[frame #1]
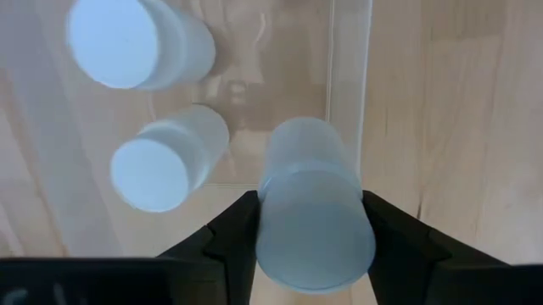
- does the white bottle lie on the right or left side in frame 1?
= left
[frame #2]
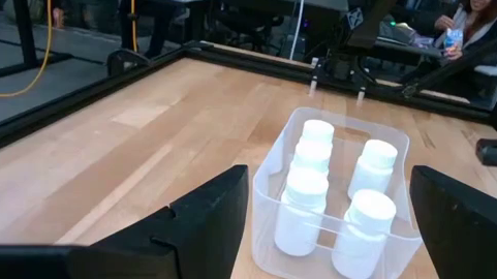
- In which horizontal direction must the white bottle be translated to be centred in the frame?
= left
